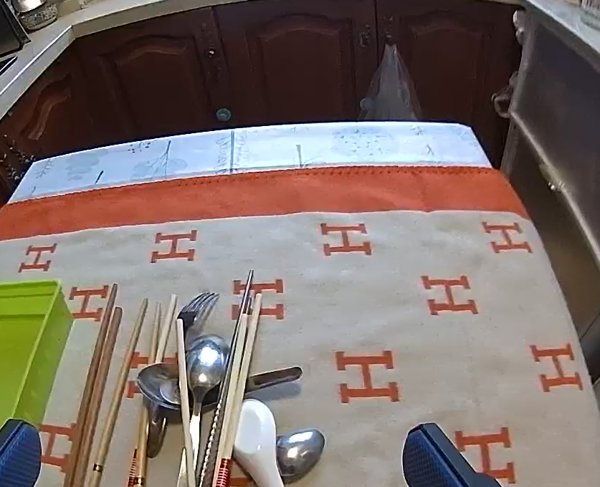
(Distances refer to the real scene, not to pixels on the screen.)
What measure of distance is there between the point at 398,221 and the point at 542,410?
9.12 inches

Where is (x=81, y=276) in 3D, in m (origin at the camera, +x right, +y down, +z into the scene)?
(-0.230, 0.031, 0.427)

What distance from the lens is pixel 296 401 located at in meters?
0.322

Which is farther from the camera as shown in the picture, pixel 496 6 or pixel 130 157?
pixel 496 6

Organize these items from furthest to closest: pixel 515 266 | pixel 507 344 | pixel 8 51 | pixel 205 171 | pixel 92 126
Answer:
pixel 92 126 > pixel 8 51 > pixel 205 171 > pixel 515 266 > pixel 507 344

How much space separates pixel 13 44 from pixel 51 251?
27.99 inches

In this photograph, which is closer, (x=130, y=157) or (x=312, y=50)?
(x=130, y=157)

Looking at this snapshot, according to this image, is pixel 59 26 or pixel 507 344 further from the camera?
pixel 59 26

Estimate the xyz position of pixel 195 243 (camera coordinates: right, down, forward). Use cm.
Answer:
(-10.7, -0.1, 44.6)

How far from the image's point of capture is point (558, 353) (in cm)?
33.5

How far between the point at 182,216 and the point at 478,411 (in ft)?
1.166

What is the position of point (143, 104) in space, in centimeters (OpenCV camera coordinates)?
(-39.2, -37.3, 106.2)

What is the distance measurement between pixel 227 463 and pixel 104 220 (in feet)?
1.093

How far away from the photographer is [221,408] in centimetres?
30.7

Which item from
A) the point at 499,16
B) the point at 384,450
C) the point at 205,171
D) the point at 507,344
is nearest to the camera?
the point at 384,450

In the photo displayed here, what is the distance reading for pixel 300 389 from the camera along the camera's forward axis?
0.329 metres

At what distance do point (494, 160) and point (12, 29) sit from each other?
1.300 m

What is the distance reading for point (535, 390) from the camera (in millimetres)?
314

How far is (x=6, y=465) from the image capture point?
7.6 cm

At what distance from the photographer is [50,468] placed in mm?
281

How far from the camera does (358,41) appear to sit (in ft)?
3.177

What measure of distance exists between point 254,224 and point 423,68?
783 mm

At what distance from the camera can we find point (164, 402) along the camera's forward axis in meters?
0.305
